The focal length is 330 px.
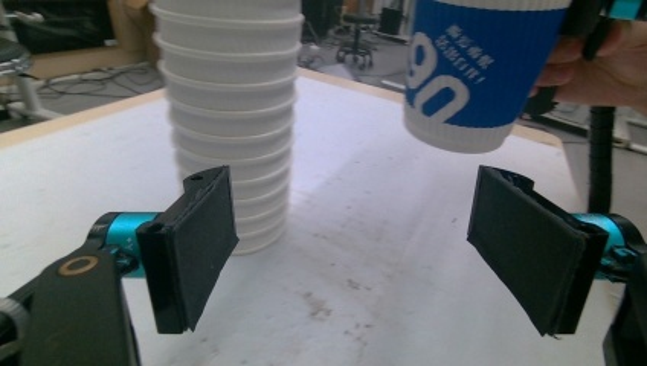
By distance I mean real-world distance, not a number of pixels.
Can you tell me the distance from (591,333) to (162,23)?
31.0 cm

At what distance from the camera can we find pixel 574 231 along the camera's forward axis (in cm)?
6.6

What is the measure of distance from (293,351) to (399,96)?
48.2cm

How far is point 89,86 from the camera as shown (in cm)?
205.4

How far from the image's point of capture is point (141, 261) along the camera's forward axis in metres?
0.075

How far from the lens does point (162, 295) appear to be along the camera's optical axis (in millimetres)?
72

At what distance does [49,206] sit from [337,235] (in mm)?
221

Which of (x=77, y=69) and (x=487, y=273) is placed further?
(x=77, y=69)

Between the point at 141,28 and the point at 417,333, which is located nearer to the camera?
the point at 417,333

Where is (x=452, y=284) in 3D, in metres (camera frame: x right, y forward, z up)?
(0.090, 0.231, -0.071)

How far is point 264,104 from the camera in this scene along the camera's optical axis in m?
0.180

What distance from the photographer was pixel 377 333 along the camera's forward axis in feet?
0.635

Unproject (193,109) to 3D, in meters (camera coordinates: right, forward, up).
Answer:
(-0.070, 0.178, 0.040)

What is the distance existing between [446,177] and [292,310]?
23.1cm

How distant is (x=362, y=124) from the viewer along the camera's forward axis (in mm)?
449

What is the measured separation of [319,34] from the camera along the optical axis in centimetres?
366.9

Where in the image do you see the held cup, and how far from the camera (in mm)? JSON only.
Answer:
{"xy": [476, 78], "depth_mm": 147}

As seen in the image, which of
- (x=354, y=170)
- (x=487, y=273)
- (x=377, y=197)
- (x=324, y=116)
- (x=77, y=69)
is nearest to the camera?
(x=487, y=273)
